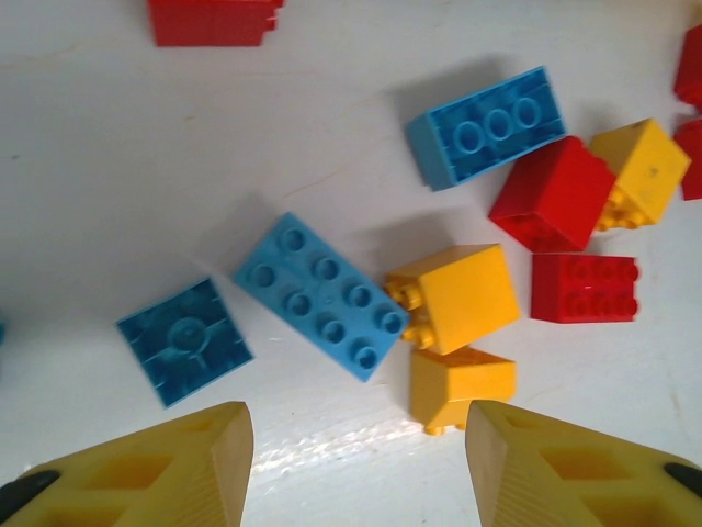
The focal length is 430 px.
Q: In a mirrored, selfie-style preview of this shot, which way from the yellow brick at (456,293) is the red studded plastic brick at (576,288): left or right?
A: Left
Q: If the gripper drifted off the yellow brick at (456,293) and ended up over the red studded plastic brick at (576,288), which way did it drift, left or right?
A: Right
Q: After a left-right mirror of this image, would the blue brick at (478,132) sit in the right or left half?
A: Left
